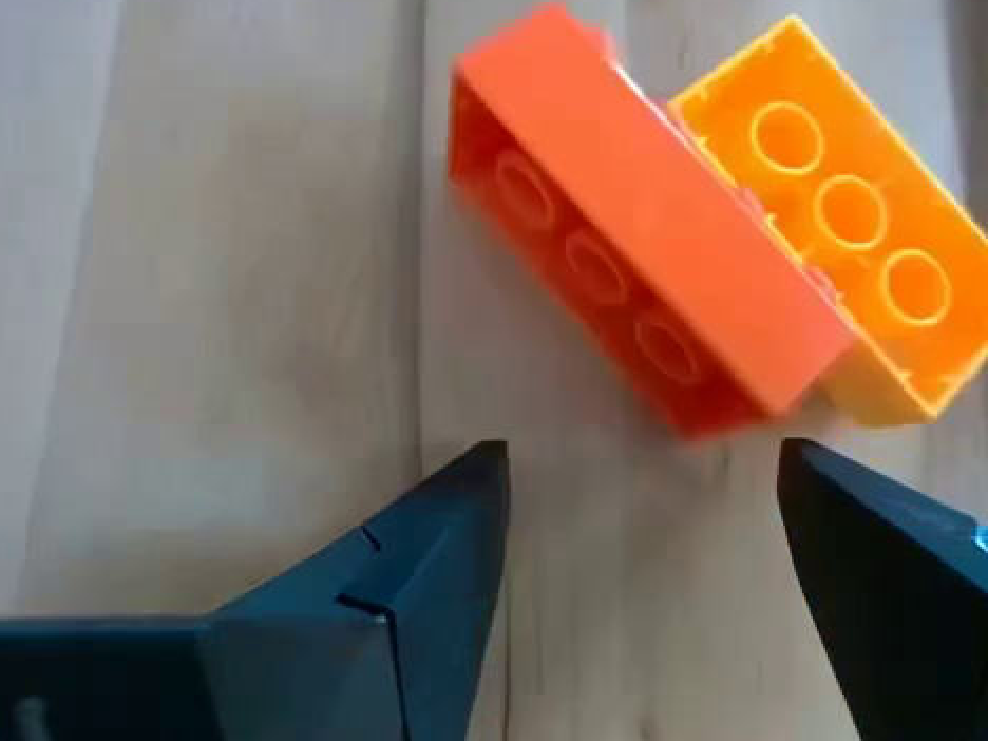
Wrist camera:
Q1. in my own camera frame should I move up or down so I'm pointing straight at the orange block at (718,326)
A1. up

Q2. Side offset from my fingertips to the orange block at (718,326)?
A2. right: 5 mm

Q3. How much distance separates the camera from the orange block at (718,326)?
A3. 87 mm

